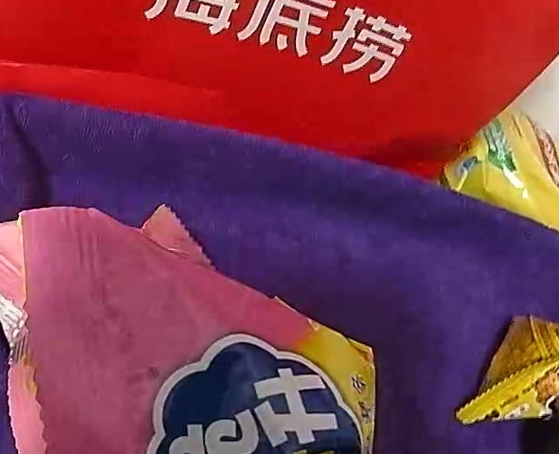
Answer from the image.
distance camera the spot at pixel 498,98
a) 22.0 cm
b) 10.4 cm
a
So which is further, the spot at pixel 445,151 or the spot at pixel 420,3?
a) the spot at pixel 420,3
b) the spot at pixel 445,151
b
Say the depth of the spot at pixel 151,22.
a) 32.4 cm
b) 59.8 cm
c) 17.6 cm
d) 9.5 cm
c
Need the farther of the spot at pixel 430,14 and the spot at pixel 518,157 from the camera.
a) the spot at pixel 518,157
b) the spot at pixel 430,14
a
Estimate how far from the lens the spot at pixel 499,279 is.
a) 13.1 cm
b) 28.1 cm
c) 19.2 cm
b
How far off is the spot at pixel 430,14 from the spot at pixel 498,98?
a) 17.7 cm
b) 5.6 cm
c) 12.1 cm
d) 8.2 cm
b
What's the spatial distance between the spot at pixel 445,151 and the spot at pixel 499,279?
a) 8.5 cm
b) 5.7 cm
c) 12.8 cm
a
